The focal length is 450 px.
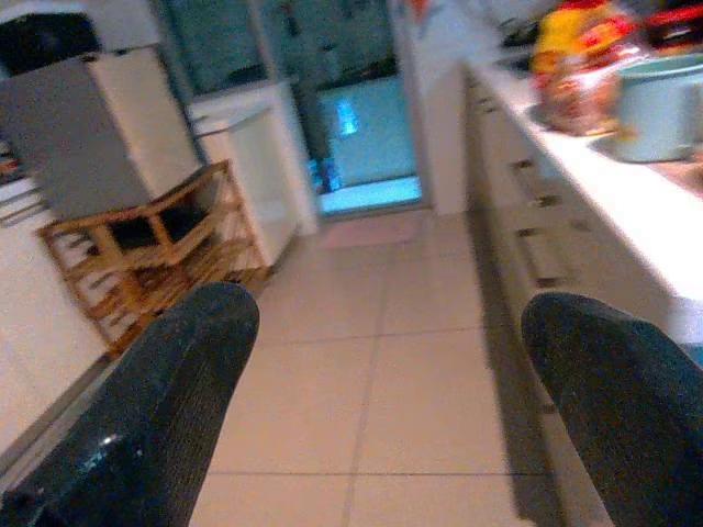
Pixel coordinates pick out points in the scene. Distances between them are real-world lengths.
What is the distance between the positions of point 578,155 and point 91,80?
1142 millimetres

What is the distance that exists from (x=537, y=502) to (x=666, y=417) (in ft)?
3.247

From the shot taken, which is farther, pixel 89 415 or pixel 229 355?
pixel 229 355

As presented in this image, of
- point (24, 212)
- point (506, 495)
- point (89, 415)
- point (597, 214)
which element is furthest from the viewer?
point (24, 212)

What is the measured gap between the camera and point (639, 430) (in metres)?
0.066

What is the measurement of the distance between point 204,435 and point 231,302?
0.025 metres

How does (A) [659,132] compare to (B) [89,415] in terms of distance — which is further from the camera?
(A) [659,132]

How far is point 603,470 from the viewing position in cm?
7.6

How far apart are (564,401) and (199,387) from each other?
68mm

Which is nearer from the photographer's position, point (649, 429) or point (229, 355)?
point (649, 429)

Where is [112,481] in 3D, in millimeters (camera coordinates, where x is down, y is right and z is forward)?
(27, -30, 55)

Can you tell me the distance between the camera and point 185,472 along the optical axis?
0.227 ft

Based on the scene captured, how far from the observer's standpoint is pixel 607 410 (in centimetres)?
7.3

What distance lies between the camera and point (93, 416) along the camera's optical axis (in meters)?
0.058

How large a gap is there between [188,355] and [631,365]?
68 millimetres

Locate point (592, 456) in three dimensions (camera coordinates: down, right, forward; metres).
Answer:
(0.034, 0.042, 0.079)

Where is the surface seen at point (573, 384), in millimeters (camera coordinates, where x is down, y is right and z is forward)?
(22, 41, 83)

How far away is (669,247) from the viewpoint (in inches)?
11.86

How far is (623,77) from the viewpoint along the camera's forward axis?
407 mm

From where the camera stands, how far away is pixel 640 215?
0.348 metres

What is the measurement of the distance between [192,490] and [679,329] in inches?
11.31

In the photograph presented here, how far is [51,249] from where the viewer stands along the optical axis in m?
1.343

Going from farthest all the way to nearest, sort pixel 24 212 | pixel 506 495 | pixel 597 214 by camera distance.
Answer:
pixel 24 212 → pixel 506 495 → pixel 597 214
